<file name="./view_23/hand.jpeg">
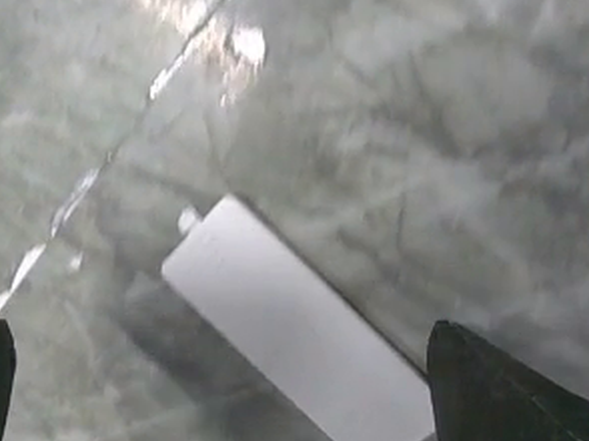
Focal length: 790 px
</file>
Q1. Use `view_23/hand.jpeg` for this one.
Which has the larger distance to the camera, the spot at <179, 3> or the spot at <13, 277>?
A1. The spot at <13, 277>.

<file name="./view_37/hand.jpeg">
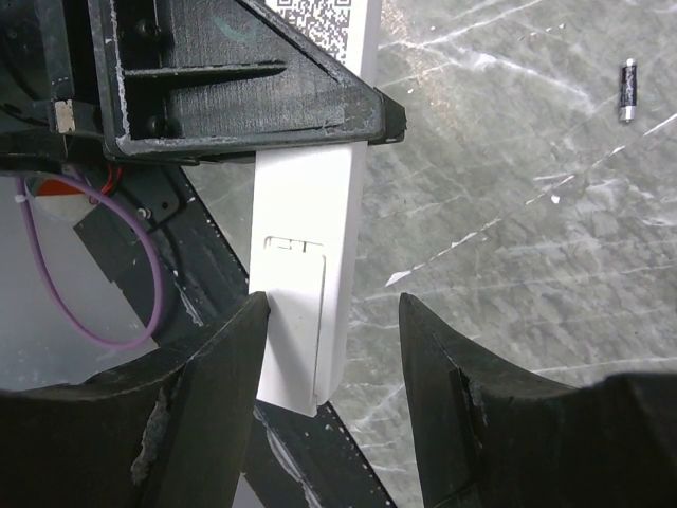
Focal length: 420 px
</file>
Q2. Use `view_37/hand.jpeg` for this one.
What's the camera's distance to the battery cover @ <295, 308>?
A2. 15.2cm.

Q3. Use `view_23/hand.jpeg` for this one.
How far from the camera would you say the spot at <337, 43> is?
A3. 14.1cm.

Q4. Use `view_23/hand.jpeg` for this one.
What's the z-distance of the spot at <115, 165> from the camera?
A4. 15.9cm.

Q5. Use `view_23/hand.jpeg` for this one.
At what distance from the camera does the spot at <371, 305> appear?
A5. 15.4cm.

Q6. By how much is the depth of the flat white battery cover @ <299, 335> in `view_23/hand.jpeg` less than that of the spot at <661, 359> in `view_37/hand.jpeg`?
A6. 16.9cm.

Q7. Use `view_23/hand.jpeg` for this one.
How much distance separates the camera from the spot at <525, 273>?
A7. 14.5cm.

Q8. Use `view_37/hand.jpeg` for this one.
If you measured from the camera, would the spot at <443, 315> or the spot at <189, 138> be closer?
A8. The spot at <189, 138>.

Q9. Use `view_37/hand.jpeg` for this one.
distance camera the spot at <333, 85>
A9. 13.0cm.

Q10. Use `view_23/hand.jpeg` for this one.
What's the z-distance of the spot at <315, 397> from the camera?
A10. 16.4cm.

